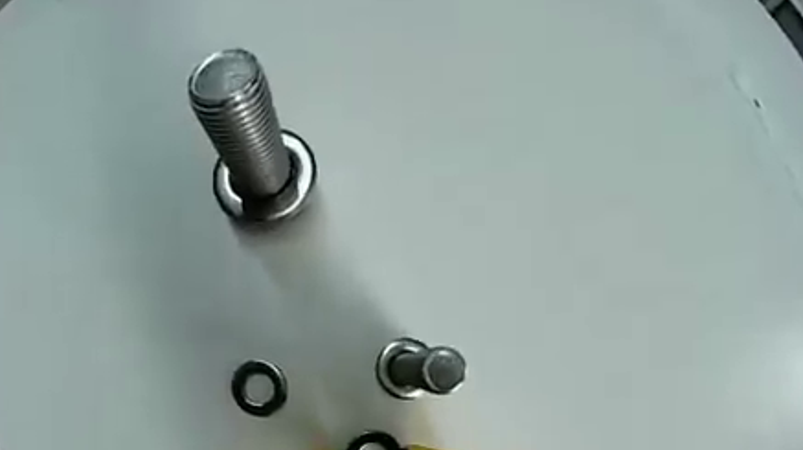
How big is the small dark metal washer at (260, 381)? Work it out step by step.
True size ~ 2.1 cm
Edges: (260, 360), (260, 416)
Size in the image = 416 - 360 = 56 px
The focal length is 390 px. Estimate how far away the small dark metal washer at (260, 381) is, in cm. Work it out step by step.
Depth = focal length * true size / size in the image = 390 * 2.1 / 56 = 14.6 cm
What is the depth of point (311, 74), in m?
0.167
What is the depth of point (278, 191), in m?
0.130
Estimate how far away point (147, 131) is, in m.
0.159
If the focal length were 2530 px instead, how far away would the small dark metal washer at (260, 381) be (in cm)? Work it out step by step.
Depth = focal length * true size / size in the image = 2530 * 2.1 / 56 = 94.9 cm
